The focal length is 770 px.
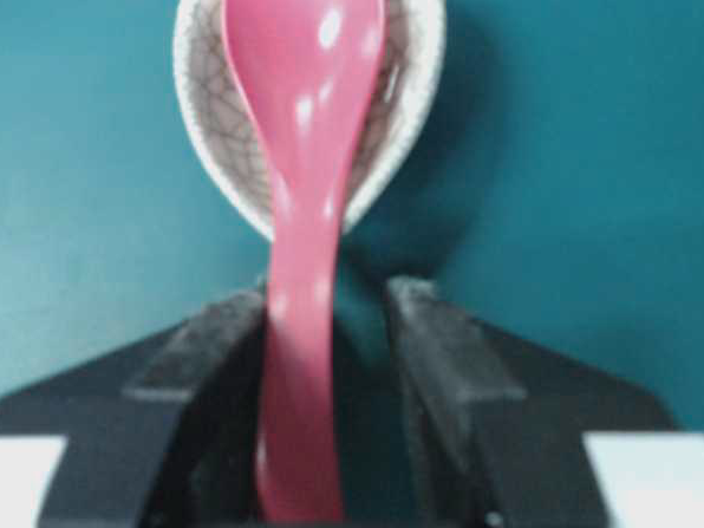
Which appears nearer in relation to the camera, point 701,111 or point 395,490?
point 395,490

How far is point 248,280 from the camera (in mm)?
190

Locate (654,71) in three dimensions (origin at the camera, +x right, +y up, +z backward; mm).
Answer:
(77, 49, -195)

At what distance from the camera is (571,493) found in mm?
79

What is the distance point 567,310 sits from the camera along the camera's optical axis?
0.582ft

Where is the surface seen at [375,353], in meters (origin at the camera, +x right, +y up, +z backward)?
(0.005, -0.021, -0.180)

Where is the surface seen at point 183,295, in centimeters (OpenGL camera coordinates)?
(-4.2, -0.8, -19.1)

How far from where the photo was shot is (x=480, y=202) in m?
0.189

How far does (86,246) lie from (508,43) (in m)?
0.123

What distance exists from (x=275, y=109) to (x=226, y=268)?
0.135ft

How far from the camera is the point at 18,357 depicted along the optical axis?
0.627ft

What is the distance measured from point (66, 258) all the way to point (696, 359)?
0.507ft

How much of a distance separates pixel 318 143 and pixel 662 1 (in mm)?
100

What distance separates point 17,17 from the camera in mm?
228

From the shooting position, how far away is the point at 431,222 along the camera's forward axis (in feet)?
0.620

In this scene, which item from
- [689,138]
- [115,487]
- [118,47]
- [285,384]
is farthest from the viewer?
[118,47]

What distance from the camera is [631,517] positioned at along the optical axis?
76 mm

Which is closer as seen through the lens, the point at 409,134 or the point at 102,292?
the point at 409,134

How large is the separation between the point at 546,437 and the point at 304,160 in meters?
0.108

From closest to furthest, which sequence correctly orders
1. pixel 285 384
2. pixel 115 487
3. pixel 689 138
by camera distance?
pixel 115 487, pixel 285 384, pixel 689 138

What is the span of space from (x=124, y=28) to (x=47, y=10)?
26 mm

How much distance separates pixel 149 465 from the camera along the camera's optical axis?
8.1 centimetres

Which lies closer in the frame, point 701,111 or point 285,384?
point 285,384
